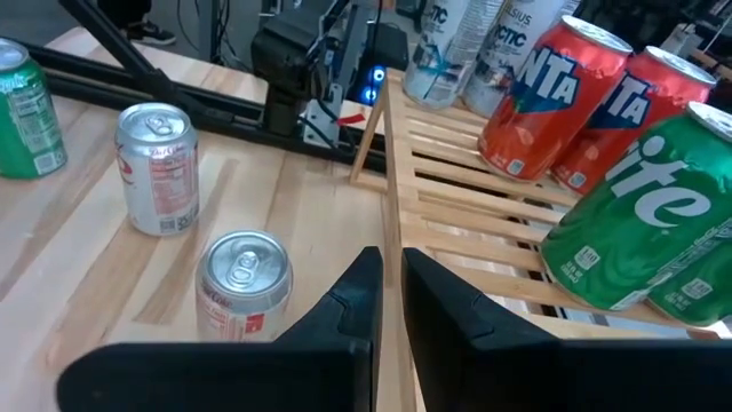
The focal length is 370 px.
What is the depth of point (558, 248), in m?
0.24
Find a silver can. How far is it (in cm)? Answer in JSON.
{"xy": [156, 139], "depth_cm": 30.2}
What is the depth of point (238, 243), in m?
0.25
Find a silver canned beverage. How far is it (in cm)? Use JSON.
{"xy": [459, 22], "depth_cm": 32.6}
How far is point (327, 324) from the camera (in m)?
0.06
